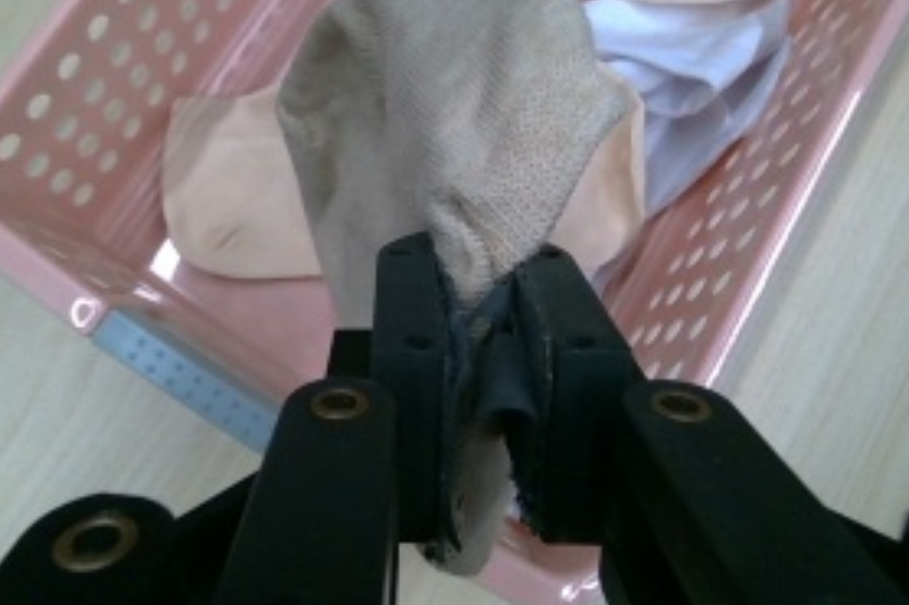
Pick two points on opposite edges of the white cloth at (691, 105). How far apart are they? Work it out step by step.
True size ≈ 6.9 cm
Edge pixels: (688, 8), (694, 181)
Size in pixels = √((694 − 688)² + (181 − 8)²) = 173 px
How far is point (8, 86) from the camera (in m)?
0.199
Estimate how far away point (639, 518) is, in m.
0.072
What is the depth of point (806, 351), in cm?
26.9
